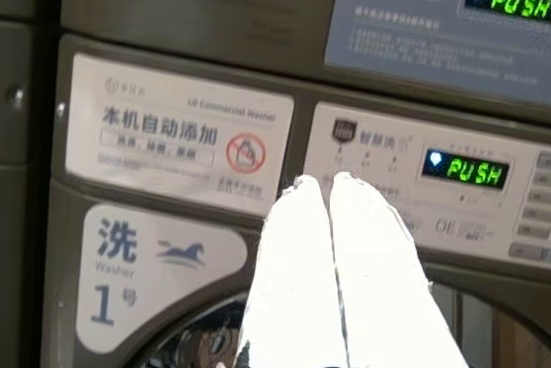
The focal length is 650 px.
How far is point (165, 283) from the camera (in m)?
0.59
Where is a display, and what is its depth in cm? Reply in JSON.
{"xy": [471, 170], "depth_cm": 53.4}
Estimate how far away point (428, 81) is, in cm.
51.0
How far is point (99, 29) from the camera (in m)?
0.53
